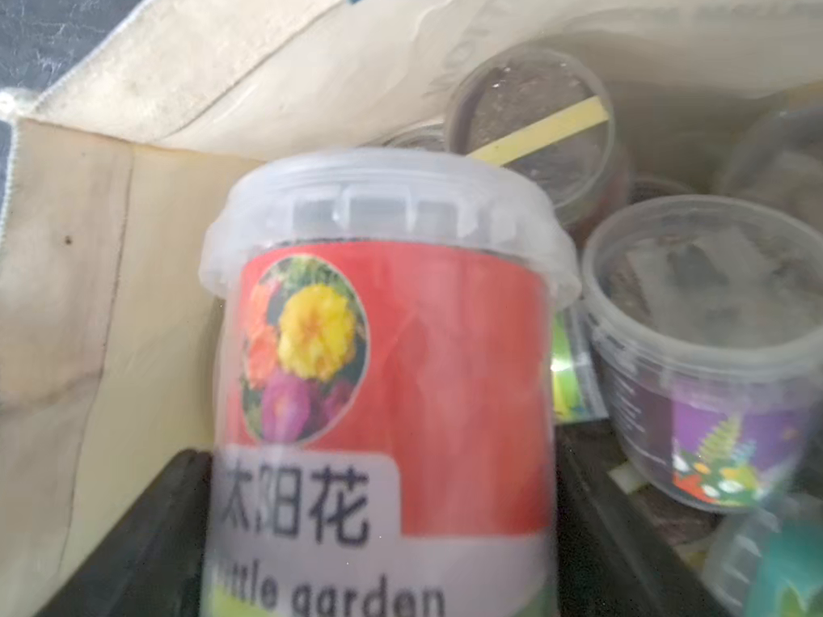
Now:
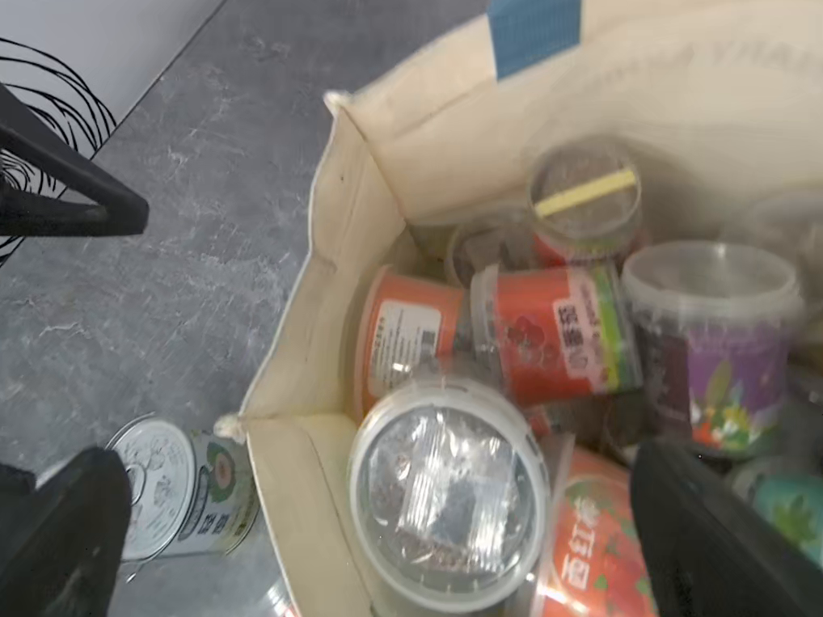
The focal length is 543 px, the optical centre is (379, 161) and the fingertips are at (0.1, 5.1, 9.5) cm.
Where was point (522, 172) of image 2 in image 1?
[439, 105]
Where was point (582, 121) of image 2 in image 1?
[523, 24]
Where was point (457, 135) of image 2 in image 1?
[304, 88]
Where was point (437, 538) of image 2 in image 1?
out of view
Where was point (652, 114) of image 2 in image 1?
out of view
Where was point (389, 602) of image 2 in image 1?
out of view
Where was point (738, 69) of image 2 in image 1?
out of view
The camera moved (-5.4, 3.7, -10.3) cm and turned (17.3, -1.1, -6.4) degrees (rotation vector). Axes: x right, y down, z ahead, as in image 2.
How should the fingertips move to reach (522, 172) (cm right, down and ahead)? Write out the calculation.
In image 1: (439, 105)
Lens distortion: small
Without the rotation = (439, 105) rotated by (-17.3, 1.1, 6.4) degrees = (447, 278)
Disparity in y = 278 − 172 = 106 px
Pixels from centre = 278 − 161 = 117 px
Depth = (focal length × move down − pixels from centre × move ahead) ÷ disparity = (543 × 3.7 − 117 × (-10.3)) ÷ 106 = (2009.1 − (-1205.1)) ÷ 106 = 3214.2 ÷ 106 = 30.3 cm
Right of the camera = (x − centre x) × depth ÷ focal length = (522 − 379) × 30.3 ÷ 543 = 8.0 cm
Down from the camera = (y − centre y) × depth ÷ focal length = (172 − 161) × 30.3 ÷ 543 = 0.6 cm
From the fingertips = (right, down, depth) − fingertips = (8.0, 0.6, 30.3) − (0.1, 5.1, 9.5) = (7.9, -4.5, 20.8) cm
Is that point where the fingertips would close? no
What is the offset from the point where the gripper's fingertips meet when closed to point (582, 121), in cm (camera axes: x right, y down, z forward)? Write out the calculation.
In image 1: (523, 24)
Lens distortion: small
Without the rotation = (523, 24) rotated by (-17.3, 1.1, 6.4) degrees = (536, 207)
Disparity in y = 207 − 121 = 86 px
Pixels from centre = 207 − 161 = 46 px
Depth = (focal length × move down − pixels from centre × move ahead) ÷ disparity = (543 × 3.7 − 46 × (-10.3)) ÷ 86 = (2009.1 − (-473.8)) ÷ 86 = 2482.9 ÷ 86 = 28.9 cm
Right of the camera = (x − centre x) × depth ÷ focal length = (582 − 379) × 28.9 ÷ 543 = 10.8 cm
Down from the camera = (y − centre y) × depth ÷ focal length = (121 − 161) × 28.9 ÷ 543 = -2.1 cm
From the fingertips = (right, down, depth) − fingertips = (10.8, -2.1, 28.9) − (0.1, 5.1, 9.5) = (10.7, -7.2, 19.4) cm
Is that point where the fingertips would close? no
